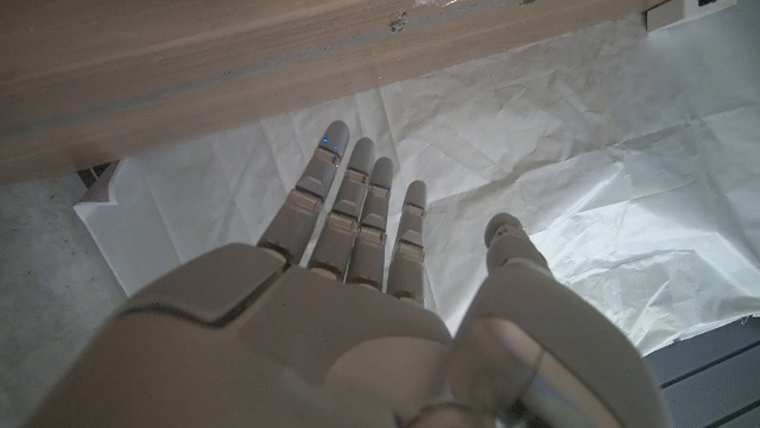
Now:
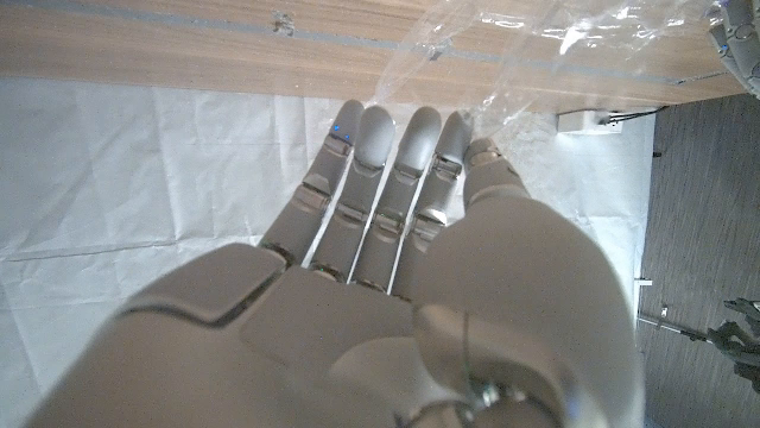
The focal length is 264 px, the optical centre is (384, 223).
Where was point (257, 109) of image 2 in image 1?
[343, 112]
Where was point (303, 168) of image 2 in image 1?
[392, 153]
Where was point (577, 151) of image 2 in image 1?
[677, 46]
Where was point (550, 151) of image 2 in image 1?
[642, 57]
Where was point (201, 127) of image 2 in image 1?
[303, 142]
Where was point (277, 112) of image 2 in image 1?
[359, 108]
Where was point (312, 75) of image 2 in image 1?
[398, 62]
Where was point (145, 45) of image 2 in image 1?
[277, 84]
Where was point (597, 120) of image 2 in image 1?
[699, 1]
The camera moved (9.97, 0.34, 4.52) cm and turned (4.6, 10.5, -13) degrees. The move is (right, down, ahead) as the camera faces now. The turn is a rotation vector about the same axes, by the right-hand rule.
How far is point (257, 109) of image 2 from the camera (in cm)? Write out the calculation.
In image 1: (343, 112)
Lens distortion: small, but non-square pixels can throw off triangulation
Depth ≈ 49.3 cm
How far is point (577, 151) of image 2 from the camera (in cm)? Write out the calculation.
In image 1: (677, 46)
Lens distortion: small, but non-square pixels can throw off triangulation
Depth ≈ 72.8 cm
